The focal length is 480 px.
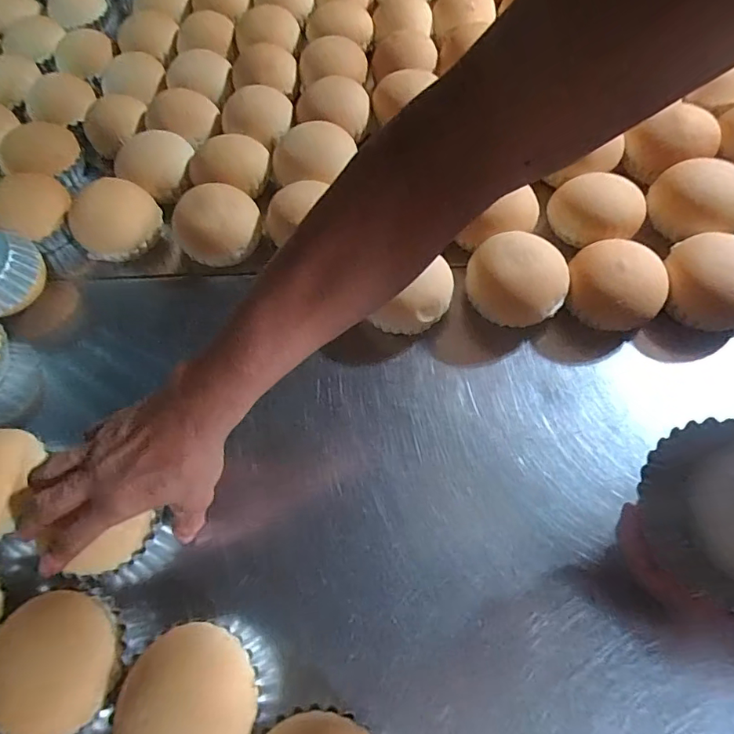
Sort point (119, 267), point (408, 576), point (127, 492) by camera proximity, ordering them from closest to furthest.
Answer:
point (127, 492) < point (408, 576) < point (119, 267)

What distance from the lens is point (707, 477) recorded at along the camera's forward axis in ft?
0.969

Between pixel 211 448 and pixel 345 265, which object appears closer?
pixel 345 265

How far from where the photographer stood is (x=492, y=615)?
363 millimetres

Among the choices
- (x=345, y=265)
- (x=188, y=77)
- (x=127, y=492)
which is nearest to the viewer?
(x=345, y=265)

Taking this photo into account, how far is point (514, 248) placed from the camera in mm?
425

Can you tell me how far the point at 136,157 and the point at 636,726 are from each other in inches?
27.32

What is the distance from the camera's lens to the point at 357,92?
1.935 feet

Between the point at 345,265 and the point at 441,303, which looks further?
the point at 441,303

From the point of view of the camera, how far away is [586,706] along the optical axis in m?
0.328

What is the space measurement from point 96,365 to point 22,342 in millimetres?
97

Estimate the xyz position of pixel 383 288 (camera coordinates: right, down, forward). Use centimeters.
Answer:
(1.0, -4.8, 29.2)

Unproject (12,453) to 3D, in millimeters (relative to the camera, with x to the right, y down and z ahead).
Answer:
(-288, 70, 388)

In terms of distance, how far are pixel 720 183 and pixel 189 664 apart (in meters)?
0.601

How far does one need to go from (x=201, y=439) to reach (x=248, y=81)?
487 mm

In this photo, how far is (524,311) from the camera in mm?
442

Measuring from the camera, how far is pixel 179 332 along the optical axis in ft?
1.635

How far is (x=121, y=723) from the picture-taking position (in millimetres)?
292

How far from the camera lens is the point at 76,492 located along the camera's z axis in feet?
1.068

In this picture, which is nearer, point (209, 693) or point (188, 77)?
point (209, 693)

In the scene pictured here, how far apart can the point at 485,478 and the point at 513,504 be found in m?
0.031

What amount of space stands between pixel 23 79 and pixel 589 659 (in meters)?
0.902

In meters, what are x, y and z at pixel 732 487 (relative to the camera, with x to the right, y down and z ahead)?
(0.219, 0.072, 0.286)
